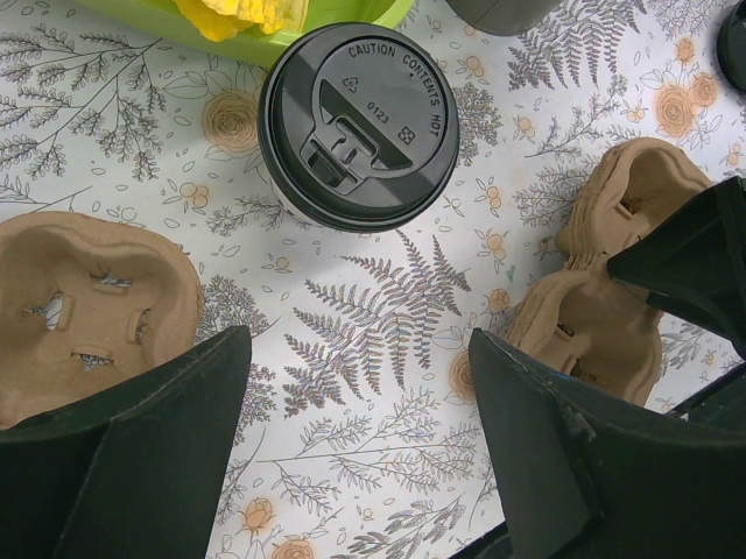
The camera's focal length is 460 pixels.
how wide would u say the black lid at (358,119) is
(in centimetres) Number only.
8.3
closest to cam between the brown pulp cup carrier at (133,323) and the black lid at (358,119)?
black lid
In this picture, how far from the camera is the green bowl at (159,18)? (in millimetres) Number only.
213
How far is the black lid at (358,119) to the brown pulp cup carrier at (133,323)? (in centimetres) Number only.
17.5
